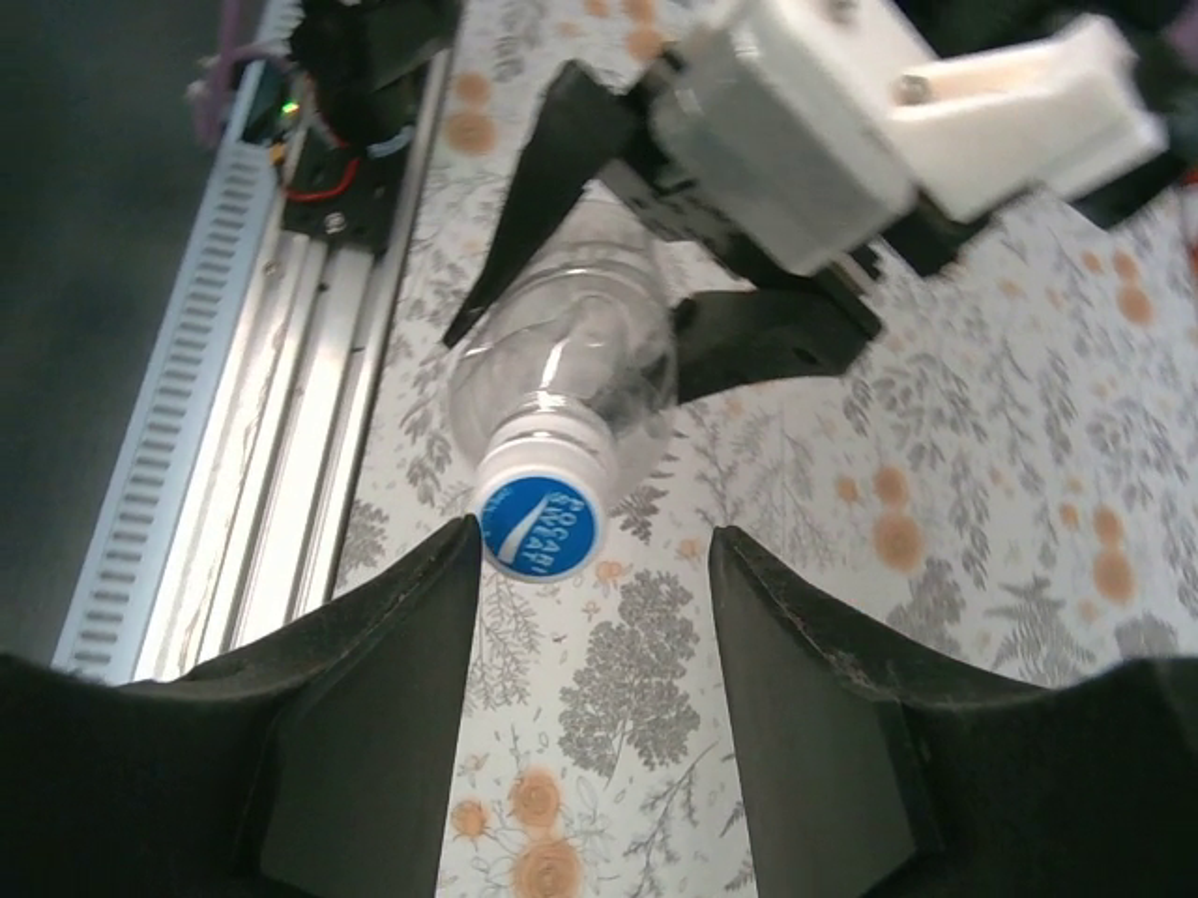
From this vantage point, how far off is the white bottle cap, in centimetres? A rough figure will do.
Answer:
15 centimetres
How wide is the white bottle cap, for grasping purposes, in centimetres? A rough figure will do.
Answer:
3 centimetres
